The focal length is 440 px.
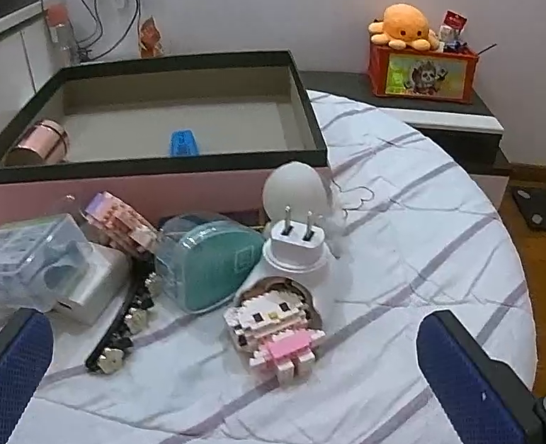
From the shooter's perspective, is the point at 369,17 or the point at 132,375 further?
the point at 369,17

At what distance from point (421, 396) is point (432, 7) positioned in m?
1.41

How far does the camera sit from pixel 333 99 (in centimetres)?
50.0

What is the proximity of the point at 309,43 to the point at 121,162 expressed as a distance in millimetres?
1258

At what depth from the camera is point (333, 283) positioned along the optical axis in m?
0.26

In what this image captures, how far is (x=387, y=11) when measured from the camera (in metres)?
1.17

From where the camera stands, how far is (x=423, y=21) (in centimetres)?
113.3

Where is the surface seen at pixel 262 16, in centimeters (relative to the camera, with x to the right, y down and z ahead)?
(-2.6, -68.1, 134.6)

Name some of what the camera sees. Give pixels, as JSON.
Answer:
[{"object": "pink box", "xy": [128, 193]}]

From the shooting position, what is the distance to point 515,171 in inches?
63.48

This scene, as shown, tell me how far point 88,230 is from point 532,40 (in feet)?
5.30

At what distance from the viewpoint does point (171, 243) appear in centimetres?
24.9

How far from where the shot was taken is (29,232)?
244 mm

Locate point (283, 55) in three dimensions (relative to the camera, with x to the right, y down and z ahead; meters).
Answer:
(0.014, -0.189, 0.476)

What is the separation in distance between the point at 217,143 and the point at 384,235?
19.0cm

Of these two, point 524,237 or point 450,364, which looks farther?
point 524,237

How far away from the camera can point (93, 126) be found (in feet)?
1.47

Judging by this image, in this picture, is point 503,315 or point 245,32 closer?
point 503,315
